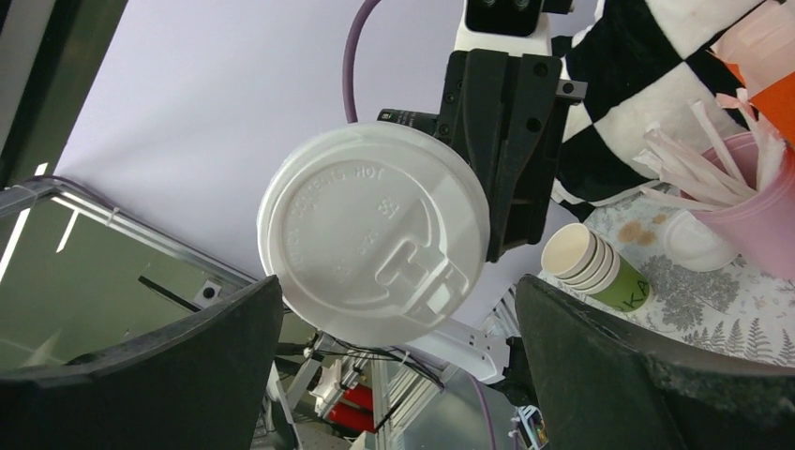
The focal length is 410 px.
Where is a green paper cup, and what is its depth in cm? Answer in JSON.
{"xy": [622, 291], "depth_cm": 59.4}
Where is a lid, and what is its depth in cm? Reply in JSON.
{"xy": [373, 215], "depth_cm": 14.7}
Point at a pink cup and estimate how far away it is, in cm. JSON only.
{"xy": [752, 224], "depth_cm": 42.7}
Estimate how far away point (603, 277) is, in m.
0.57
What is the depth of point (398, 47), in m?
0.72
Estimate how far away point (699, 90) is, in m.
0.51
